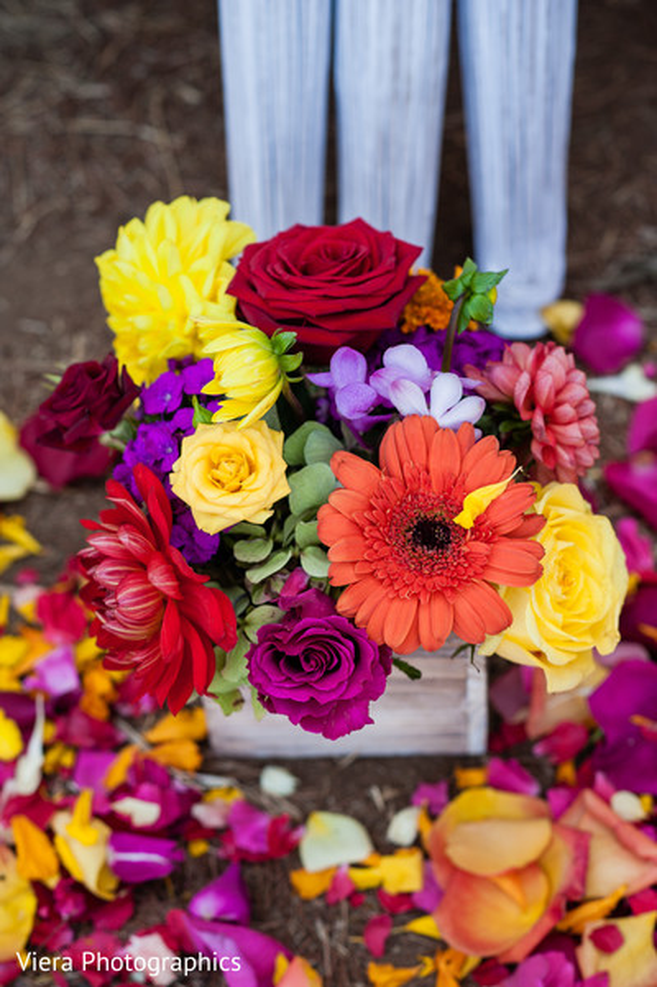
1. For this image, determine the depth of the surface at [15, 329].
Roughly 42.9 inches
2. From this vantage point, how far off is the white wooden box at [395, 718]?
Roughly 31.5 inches
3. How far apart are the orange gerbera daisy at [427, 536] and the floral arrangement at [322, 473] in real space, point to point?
Roughly 2.4 inches
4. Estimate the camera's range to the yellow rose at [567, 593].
Roughly 25.6 inches
